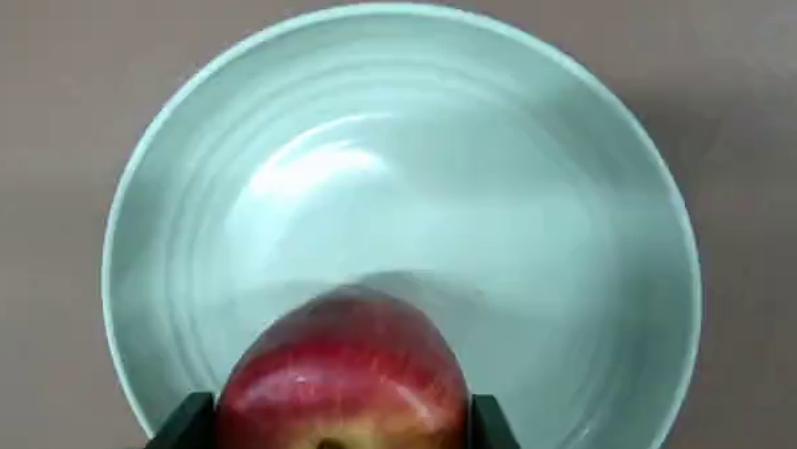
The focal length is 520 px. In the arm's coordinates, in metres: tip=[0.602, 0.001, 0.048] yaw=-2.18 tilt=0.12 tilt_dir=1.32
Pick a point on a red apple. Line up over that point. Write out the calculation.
Red apple: pixel (341, 441)
Where the gripper would land: (344, 409)
Gap right in the image: about 0.005 m
Gap up in the image: about 0.007 m (measured parallel to the ground, though from here the point appears below the landing spot)
Image right, in the arm's axes = (cos(yaw), sin(yaw)) = (cos(-2.18), sin(-2.18)) = (-0.572, -0.820)
Image up, in the arm's axes = (-sin(yaw), cos(yaw)) = (0.820, -0.572)
Move = gap right * image right + gap up * image up = 0.005 * (-0.572, -0.820) + 0.007 * (0.820, -0.572) = (0.003, -0.008) m
Goal = tip + move = (0.602, 0.001) + (0.003, -0.008) = (0.605, -0.007) m
Distance to move = sqrt(0.003^2 + (-0.008)^2) = 0.009 m
Lined up before moving (within 0.02 m)? 0.009 < 0.02, so yes
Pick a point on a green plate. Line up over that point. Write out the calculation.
Green plate: pixel (397, 181)
Where the gripper would land: (344, 409)
Gap right in the image: about 0.012 m
Gap up in the image: about 0.065 m
Image right, in the arm's axes = (cos(yaw), sin(yaw)) = (cos(-2.18), sin(-2.18)) = (-0.572, -0.820)
Image up, in the arm's axes = (-sin(yaw), cos(yaw)) = (0.820, -0.572)
Move = gap right * image right + gap up * image up = 0.012 * (-0.572, -0.820) + 0.065 * (0.820, -0.572) = (0.046, -0.047) m
Goal = tip + move = (0.602, 0.001) + (0.046, -0.047) = (0.648, -0.046) m
Distance to move = sqrt(0.046^2 + (-0.047)^2) = 0.066 m
Lined up before moving (within 0.02 m)? 0.066 >= 0.02, so no
